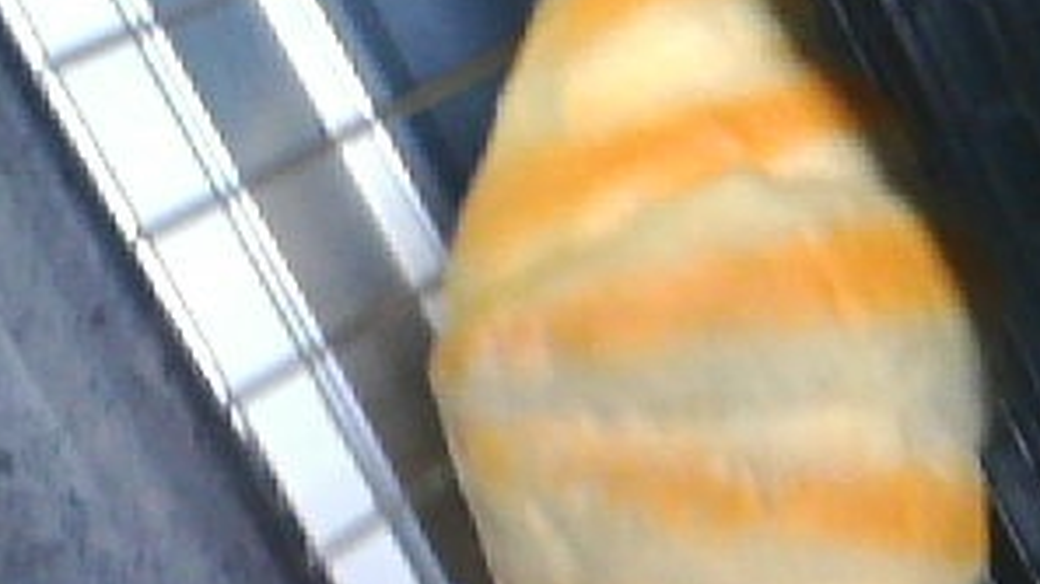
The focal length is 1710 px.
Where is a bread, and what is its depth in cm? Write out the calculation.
Position in the image: (712, 393)
Endpoints: (478, 520), (974, 346)
Size in the image = sqrt((974 - 478)^2 + (520 - 346)^2) = 526 px
Physical size: about 6.5 cm
Distance from the camera = focal length * physical size / size in the image = 1710 * 6.5 / 526 = 21.1 cm
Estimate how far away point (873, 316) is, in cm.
20.1
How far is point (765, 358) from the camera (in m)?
0.198
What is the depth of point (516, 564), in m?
0.213
